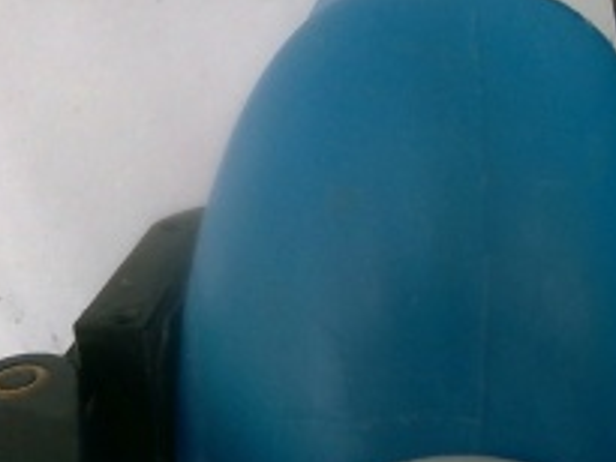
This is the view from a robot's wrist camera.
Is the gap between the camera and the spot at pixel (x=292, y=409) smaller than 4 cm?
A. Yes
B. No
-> B.
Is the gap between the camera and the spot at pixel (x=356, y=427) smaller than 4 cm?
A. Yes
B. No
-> B.
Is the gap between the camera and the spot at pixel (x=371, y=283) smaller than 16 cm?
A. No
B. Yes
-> B.
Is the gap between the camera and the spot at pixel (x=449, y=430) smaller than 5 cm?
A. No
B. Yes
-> A.
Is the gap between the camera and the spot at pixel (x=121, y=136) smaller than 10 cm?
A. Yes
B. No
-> B.
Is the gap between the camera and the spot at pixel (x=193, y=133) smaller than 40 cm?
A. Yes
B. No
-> A.
